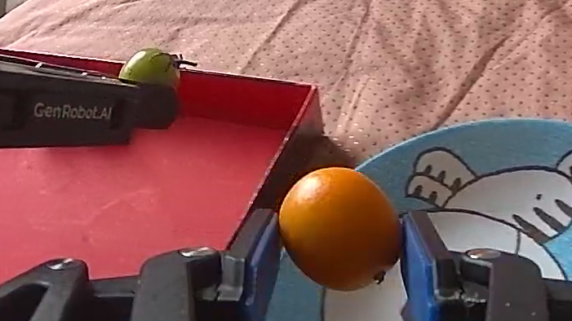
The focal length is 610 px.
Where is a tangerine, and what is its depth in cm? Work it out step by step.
Location: (339, 228)
Opposite edges: (300, 179), (377, 275)
Size in pixels = √((377 − 300)² + (275 − 179)²) = 123 px
True size ≈ 2.8 cm
Depth = focal length × true size ÷ size in pixels = 610 × 2.8 ÷ 123 = 13.9 cm
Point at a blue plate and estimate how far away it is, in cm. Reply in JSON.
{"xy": [552, 191], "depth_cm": 27.4}
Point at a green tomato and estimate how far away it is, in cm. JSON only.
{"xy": [148, 67], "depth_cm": 23.6}
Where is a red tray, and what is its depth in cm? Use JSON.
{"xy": [185, 184], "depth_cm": 31.6}
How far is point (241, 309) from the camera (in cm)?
9.3
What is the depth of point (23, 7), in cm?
51.0
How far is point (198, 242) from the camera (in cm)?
28.4
